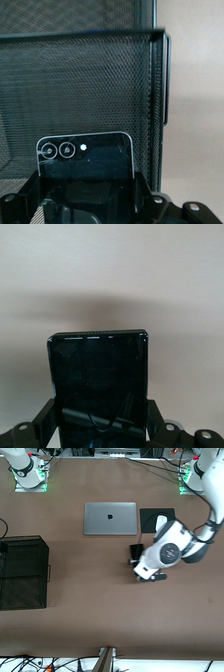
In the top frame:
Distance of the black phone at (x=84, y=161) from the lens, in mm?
139 mm
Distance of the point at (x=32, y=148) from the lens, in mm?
327 mm
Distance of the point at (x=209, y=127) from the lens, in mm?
333 mm
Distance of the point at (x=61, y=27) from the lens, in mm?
282 mm
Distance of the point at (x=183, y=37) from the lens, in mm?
294 mm
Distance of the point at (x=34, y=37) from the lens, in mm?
145 mm
